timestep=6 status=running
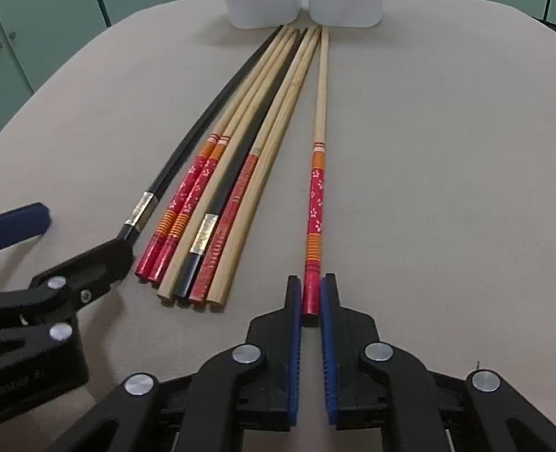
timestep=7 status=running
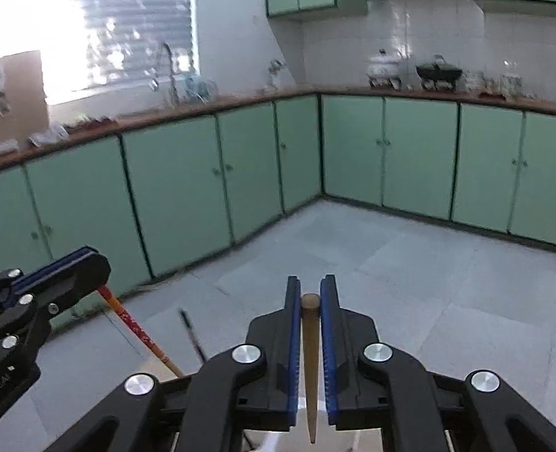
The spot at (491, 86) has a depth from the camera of 61.4 inches.
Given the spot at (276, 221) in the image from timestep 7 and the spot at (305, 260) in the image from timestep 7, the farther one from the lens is the spot at (276, 221) in the image from timestep 7.
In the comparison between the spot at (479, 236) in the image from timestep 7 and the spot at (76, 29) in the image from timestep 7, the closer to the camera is the spot at (76, 29) in the image from timestep 7.
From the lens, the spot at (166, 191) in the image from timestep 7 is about 60.1 inches away.
